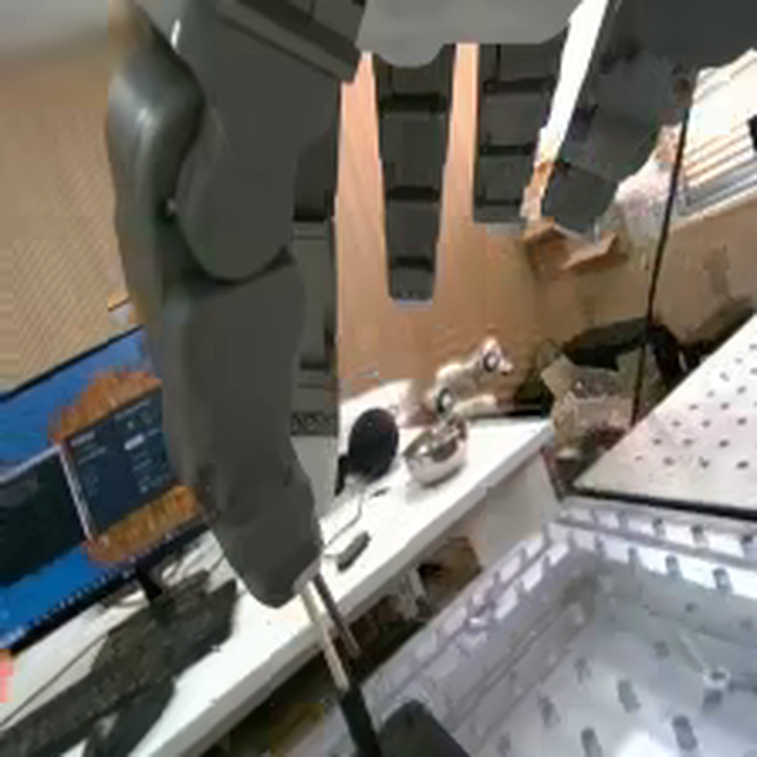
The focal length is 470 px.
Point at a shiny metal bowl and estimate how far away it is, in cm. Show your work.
Position in the image: (441, 451)
Opposite edges: (409, 470), (464, 437)
Size in pixels = √((464 − 409)² + (470 − 437)²) = 64 px
Actual size ≈ 9.8 cm
Depth = focal length × actual size / size in pixels = 470 × 9.8 / 64 = 72.0 cm
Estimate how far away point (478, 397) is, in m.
2.730
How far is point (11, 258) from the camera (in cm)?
220.9
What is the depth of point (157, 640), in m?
0.719
